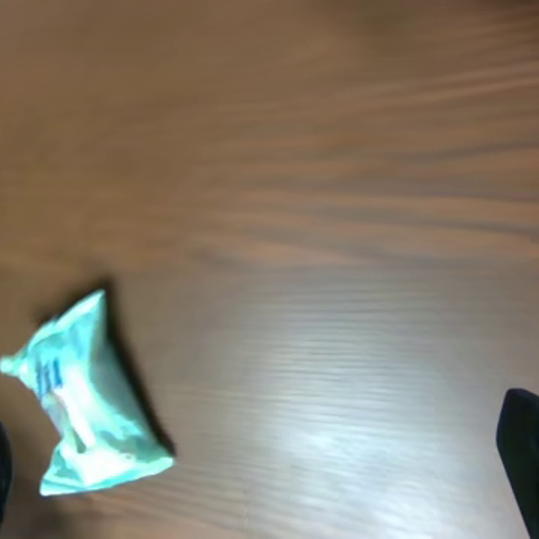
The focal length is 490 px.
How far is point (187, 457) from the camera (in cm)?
32.0
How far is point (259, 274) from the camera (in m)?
0.280
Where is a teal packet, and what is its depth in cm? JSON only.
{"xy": [111, 451], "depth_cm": 29.3}
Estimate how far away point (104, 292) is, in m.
0.304
